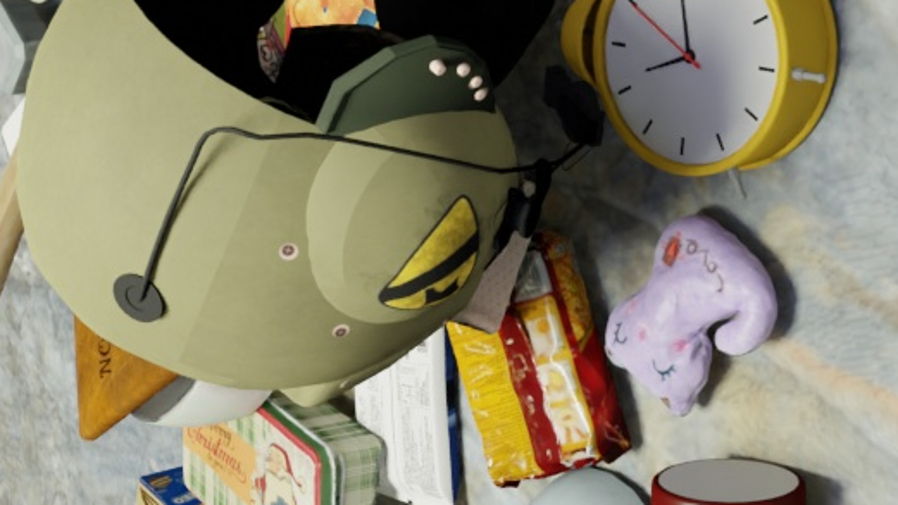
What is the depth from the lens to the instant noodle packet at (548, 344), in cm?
87.2
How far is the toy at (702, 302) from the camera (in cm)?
78.1
